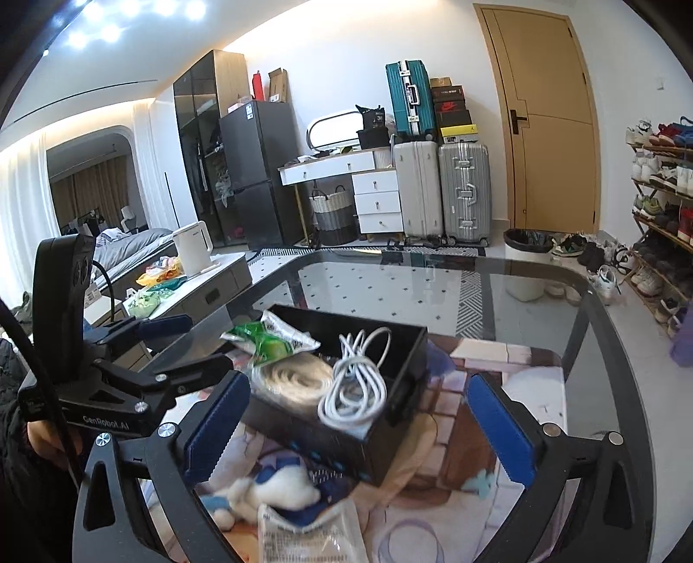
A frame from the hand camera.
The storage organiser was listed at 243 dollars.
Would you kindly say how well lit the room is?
Brightly lit by ceiling lights
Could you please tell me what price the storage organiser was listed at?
The storage organiser was listed at 243 dollars.
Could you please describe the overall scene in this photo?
The photo shows a lived-in room with a glass-topped table in the foreground, holding an open black box with a coiled white cable and some packets. Behind it are suitcases, a white desk with drawers, a dark fridge and a closed tan door, with a shoe rack on the right and a bed on the left. Parts of a black gripper with blue pads frame the view.
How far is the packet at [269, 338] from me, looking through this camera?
22 cm from the camera.
